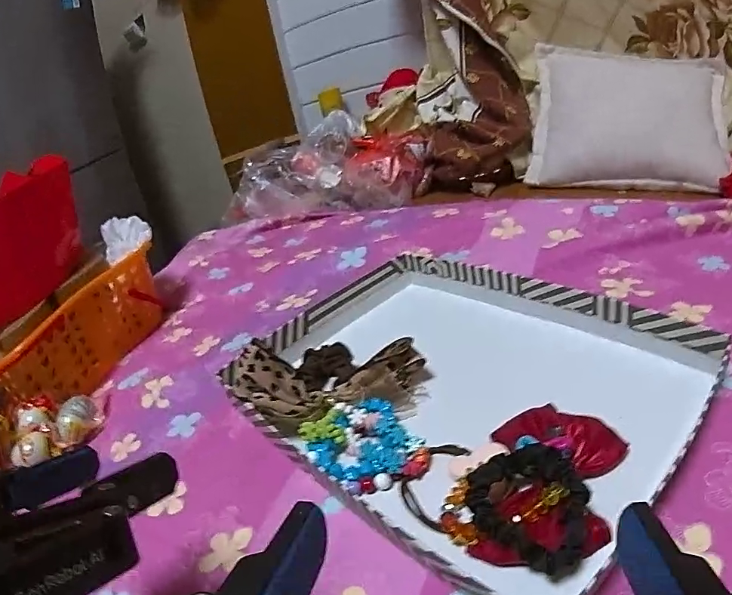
For the orange basket at 67,334 versus the leopard-print bow at 280,385, closer to the camera is the leopard-print bow.
The depth of point 425,307 exceeds that of point 230,456 by 0.104 metres.
Between point 93,500 and point 204,149, the one closer to the camera is point 93,500.
The distance from the camera to point 173,141 is 1.591 metres.
